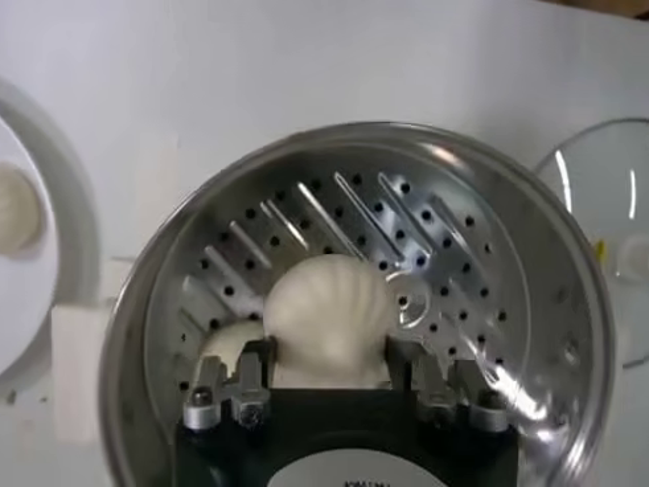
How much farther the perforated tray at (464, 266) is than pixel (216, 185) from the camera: 110 millimetres.
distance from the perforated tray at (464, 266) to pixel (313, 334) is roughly 147 millimetres
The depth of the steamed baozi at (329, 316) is 232 millimetres.
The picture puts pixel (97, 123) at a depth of 395 millimetres.
